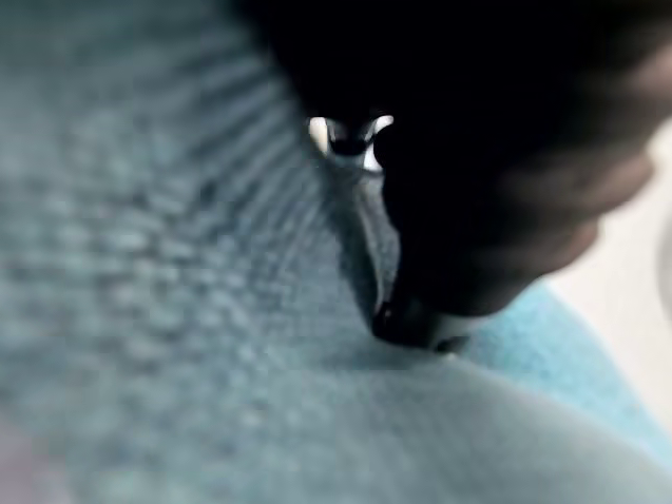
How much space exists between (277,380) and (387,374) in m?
0.028

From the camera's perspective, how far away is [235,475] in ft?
0.147

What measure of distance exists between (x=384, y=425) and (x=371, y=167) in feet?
0.331

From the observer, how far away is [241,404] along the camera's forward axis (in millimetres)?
51

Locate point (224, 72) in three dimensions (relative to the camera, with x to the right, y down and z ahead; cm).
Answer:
(-1.9, -3.1, 6.0)

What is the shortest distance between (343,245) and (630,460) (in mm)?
81

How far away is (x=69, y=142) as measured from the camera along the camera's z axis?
4.3 centimetres

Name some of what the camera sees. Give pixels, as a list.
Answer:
- blue cloth (157, 264)

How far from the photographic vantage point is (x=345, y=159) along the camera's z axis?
0.408 ft

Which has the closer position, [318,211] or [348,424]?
[348,424]

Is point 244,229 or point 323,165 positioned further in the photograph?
point 323,165

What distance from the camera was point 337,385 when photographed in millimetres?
63

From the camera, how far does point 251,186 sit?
6.7 centimetres

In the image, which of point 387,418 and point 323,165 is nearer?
point 387,418

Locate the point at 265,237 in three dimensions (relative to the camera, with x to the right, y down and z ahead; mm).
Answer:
(-15, -3, 68)

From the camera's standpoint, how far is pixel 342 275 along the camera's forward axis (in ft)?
0.271

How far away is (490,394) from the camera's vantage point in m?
0.074

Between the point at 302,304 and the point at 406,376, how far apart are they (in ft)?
0.098
